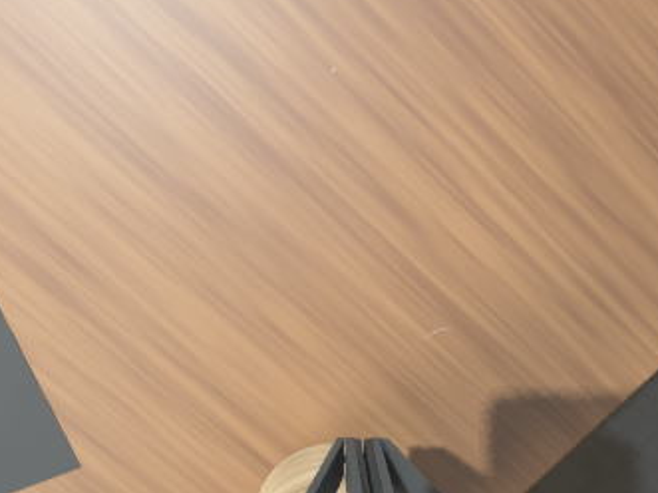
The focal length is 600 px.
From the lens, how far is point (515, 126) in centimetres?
16.9

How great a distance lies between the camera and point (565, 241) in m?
0.17

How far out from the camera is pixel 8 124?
163 millimetres

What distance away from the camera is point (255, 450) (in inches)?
7.04

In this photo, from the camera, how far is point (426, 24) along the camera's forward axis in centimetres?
16.5

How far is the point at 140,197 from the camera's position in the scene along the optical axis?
167 millimetres

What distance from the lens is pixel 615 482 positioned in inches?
18.22

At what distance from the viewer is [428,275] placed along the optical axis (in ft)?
0.57

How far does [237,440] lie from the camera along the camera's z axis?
0.18 meters

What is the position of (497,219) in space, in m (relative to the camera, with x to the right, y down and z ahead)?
(0.048, -0.007, 0.172)
